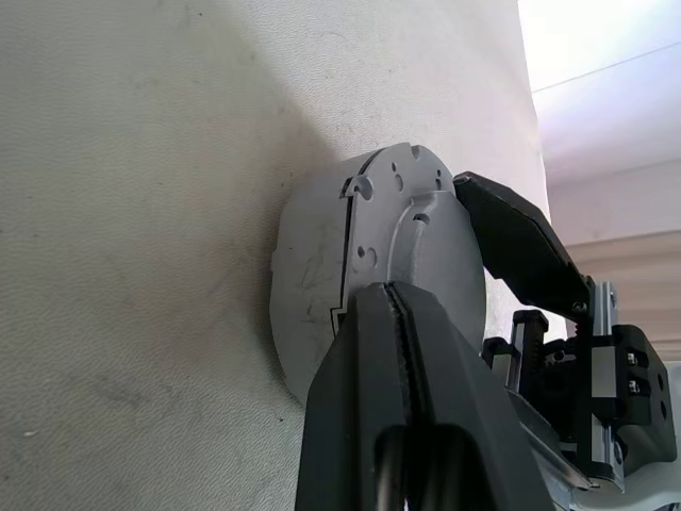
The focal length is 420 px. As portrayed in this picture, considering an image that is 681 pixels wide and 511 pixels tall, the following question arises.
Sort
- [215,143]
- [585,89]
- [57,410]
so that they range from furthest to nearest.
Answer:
[585,89] > [215,143] > [57,410]

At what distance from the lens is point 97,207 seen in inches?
3.35

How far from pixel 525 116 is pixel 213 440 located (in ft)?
1.782

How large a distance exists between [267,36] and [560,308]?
150mm

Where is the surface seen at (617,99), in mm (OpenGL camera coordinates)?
(700, 407, -1046)

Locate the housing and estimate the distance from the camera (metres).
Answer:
(318, 278), 0.099 metres

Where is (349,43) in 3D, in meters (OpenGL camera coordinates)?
(0.003, 0.094, -0.179)

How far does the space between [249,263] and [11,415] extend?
0.061 m

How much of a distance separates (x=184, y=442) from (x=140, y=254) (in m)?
0.043

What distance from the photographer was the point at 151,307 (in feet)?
0.302

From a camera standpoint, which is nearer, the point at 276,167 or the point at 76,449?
the point at 76,449

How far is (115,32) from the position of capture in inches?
3.67

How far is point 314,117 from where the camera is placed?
0.151 metres

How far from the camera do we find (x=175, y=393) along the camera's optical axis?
9.4cm

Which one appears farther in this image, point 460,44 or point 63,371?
point 460,44

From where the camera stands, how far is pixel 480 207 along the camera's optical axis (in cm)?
14.6

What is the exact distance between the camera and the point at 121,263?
0.088 metres

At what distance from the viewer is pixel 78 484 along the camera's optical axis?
7.5 cm
